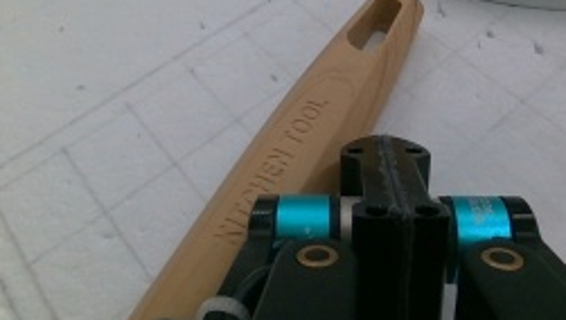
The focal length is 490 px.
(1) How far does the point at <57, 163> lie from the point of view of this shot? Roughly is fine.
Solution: roughly 13 centimeters
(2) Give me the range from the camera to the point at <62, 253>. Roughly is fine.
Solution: roughly 12 centimeters
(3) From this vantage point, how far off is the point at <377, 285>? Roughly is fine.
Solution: roughly 7 centimeters
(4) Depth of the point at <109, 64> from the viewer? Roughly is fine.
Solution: roughly 15 centimeters
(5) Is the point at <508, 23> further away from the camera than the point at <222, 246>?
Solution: yes
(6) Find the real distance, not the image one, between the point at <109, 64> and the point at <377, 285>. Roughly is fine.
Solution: roughly 11 centimeters
